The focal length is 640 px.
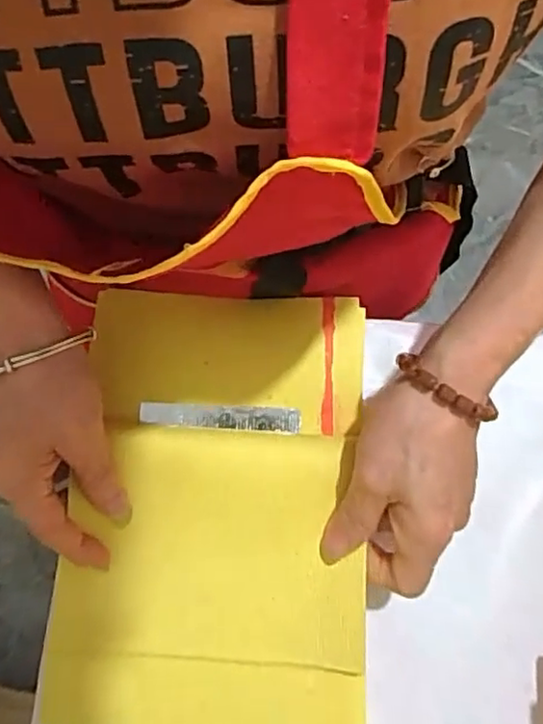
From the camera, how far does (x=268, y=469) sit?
1.180ft

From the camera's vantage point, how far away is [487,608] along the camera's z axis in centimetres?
39.7

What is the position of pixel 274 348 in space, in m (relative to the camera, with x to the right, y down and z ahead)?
(0.001, -0.011, 0.376)

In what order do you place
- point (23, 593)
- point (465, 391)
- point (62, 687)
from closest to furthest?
point (465, 391)
point (62, 687)
point (23, 593)

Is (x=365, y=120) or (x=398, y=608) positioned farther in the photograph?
(x=398, y=608)

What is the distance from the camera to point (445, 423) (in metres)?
0.306

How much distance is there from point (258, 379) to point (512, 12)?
246mm

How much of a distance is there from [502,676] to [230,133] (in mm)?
341

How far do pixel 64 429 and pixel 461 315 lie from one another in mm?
200

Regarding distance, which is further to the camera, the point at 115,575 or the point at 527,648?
the point at 527,648

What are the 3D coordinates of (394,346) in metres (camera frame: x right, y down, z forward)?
(0.080, -0.014, 0.426)

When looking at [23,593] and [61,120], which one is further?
[23,593]

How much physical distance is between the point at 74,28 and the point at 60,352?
0.194 metres

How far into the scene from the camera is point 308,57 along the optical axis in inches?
6.10

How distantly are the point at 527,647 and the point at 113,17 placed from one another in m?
0.388

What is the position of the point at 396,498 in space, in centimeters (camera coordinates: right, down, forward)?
(5.7, 5.9, 31.5)

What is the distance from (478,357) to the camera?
0.298m

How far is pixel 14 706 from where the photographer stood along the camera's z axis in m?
1.151

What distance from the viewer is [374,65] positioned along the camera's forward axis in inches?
6.09

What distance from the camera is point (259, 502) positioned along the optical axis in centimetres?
35.9

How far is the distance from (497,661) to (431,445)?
157mm

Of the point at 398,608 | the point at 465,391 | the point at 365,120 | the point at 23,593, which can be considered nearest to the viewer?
the point at 365,120

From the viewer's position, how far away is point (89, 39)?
0.157 m
